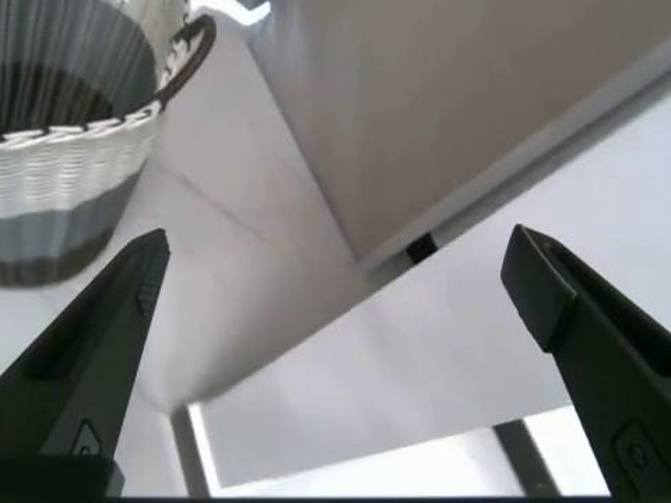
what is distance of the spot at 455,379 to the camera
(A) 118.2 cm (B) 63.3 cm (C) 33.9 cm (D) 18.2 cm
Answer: (C)
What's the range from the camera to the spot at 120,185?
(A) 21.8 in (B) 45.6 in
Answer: (A)
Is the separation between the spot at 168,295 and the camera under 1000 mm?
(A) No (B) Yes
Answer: (B)
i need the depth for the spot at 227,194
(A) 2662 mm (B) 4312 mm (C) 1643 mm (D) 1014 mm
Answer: (D)
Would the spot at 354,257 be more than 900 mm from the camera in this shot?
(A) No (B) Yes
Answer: (B)
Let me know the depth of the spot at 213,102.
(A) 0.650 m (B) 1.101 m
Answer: (B)
